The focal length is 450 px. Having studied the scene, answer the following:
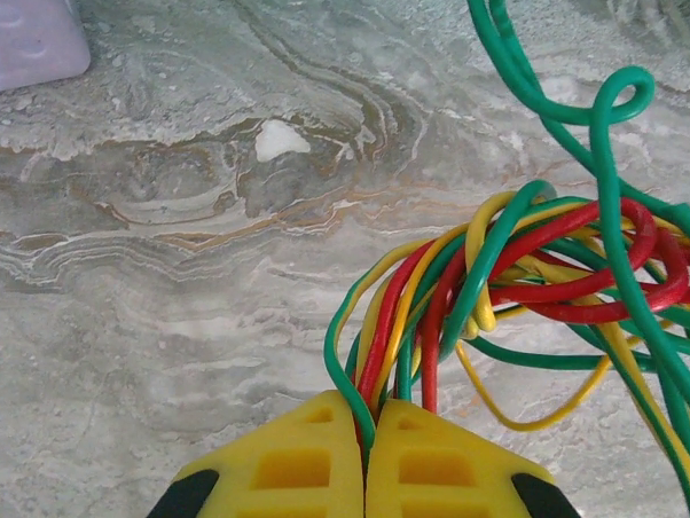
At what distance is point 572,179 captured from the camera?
0.647ft

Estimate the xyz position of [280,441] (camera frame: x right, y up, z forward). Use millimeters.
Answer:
(-10, -29, 72)

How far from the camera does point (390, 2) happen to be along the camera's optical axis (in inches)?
8.15

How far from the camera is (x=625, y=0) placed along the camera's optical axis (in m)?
0.23

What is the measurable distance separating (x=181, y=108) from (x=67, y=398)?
11.3 centimetres

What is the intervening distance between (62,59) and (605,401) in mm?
242

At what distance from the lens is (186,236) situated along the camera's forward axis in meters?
0.17

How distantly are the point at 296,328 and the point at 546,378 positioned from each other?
0.325ft

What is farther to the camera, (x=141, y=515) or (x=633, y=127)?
(x=633, y=127)

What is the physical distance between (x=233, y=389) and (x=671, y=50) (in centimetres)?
26.6

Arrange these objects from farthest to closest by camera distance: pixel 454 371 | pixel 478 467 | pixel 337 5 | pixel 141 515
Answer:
pixel 337 5
pixel 454 371
pixel 141 515
pixel 478 467

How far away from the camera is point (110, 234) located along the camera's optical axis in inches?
6.46

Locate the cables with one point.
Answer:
[535,269]

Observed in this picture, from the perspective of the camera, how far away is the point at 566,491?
163mm

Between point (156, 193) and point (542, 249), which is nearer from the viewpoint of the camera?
point (542, 249)

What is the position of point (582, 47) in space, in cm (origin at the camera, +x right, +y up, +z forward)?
(11.8, 10.5, 21.7)

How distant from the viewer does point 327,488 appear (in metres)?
0.06

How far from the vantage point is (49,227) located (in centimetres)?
16.2
